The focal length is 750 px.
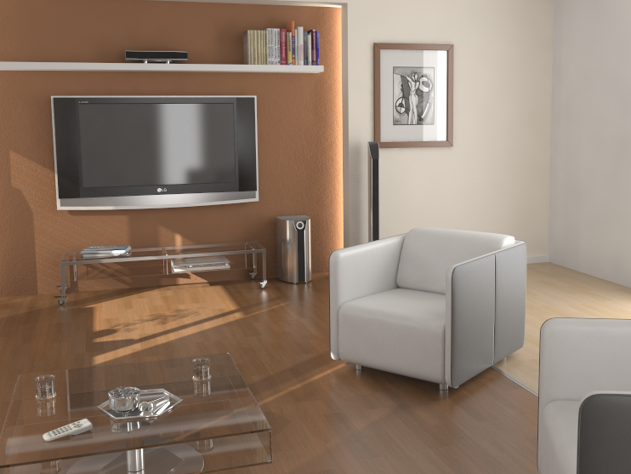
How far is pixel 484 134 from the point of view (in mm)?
6680

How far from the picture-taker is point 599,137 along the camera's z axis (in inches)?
244

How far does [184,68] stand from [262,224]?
146 centimetres

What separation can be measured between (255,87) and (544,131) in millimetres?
2685

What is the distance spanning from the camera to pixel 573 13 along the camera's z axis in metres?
6.41

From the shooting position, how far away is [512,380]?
3940 mm

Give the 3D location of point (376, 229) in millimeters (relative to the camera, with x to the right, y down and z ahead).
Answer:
(508, -65, 6280)

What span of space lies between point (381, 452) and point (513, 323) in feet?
4.52

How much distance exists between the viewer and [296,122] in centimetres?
645

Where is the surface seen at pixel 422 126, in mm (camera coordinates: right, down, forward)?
(929, -962, 6497)

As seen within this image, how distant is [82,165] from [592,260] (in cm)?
429

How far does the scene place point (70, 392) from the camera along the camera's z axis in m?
3.07

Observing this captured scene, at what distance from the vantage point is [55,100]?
5.81 m

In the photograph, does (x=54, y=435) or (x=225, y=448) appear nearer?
(x=54, y=435)

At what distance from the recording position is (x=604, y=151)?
20.1ft

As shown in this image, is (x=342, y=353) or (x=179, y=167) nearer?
(x=342, y=353)

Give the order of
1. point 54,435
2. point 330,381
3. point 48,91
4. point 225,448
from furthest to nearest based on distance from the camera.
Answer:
point 48,91
point 330,381
point 225,448
point 54,435

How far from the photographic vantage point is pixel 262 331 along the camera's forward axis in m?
4.94

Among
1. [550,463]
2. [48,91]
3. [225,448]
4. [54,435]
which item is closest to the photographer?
[550,463]

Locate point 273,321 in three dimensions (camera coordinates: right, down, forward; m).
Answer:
(-0.28, 0.57, 5.18)

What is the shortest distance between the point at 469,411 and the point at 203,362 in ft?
4.18

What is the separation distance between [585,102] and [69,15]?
428 cm

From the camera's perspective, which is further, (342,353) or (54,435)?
(342,353)
